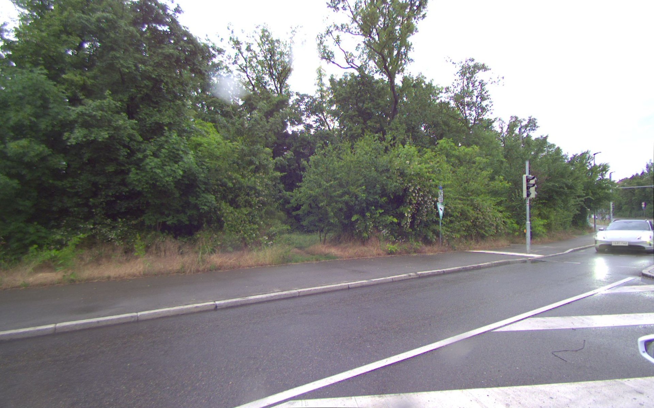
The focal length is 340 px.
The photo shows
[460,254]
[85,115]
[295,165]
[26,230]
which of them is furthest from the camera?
[295,165]

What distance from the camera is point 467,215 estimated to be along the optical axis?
16.5 m

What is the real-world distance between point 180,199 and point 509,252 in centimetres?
1210

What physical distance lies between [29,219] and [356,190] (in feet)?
34.5

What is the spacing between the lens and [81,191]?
9788 millimetres

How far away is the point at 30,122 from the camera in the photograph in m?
8.84

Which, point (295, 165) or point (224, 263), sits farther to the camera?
point (295, 165)

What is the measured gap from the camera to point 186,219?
11298 mm

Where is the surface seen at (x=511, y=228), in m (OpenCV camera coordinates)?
(11.16, 1.29, 20.63)

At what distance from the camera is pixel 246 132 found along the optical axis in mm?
13241

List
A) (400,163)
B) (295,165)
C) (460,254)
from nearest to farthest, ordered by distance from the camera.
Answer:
(460,254) → (400,163) → (295,165)

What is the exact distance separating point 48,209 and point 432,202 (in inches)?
571

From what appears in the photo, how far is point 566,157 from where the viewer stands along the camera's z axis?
21.6 m

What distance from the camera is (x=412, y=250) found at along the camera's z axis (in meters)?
13.9

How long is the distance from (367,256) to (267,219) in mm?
4132

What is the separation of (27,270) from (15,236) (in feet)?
5.48

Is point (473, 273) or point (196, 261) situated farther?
point (196, 261)

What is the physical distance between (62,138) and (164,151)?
268 centimetres

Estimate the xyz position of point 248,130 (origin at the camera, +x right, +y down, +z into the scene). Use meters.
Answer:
(-3.17, -2.88, 13.14)

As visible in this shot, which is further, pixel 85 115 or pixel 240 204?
pixel 240 204

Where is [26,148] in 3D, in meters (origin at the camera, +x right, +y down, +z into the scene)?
(-7.69, -1.43, 8.52)

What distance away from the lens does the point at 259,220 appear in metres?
12.4

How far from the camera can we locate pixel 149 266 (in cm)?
903
